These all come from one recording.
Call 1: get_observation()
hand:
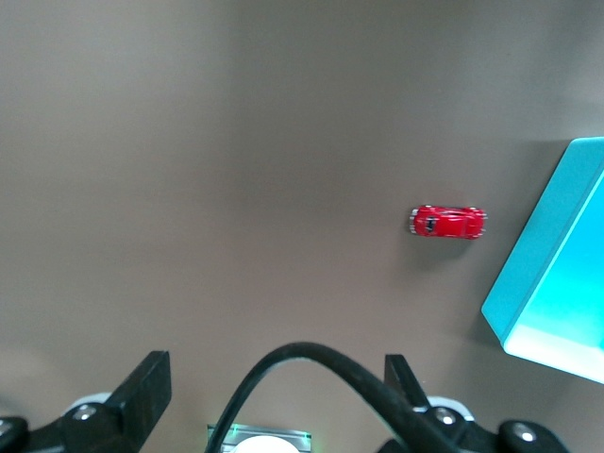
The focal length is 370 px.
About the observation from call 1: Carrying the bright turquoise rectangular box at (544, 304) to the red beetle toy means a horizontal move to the left in the frame.
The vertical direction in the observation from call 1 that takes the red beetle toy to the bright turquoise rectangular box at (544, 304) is down.
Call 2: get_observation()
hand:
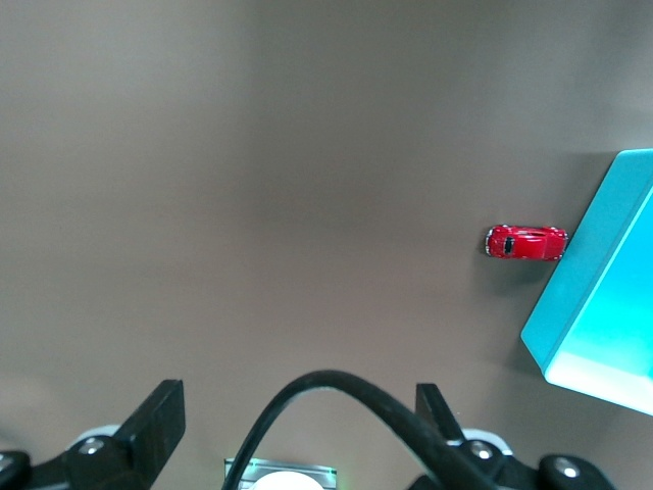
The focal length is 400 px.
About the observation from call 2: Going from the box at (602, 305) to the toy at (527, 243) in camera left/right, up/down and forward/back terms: 14.0 centimeters to the left, 9.2 centimeters up and 5.4 centimeters back.
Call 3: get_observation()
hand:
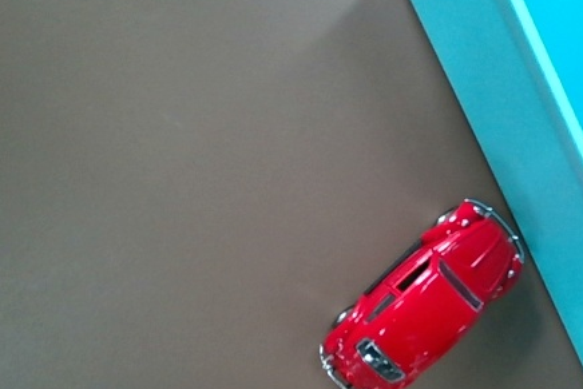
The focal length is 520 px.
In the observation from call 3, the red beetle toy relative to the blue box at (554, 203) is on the left.
